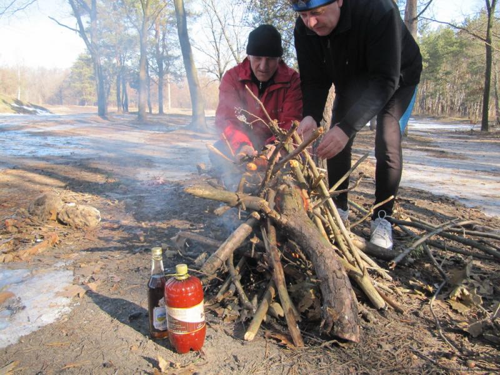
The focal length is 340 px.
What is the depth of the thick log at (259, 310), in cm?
172.8
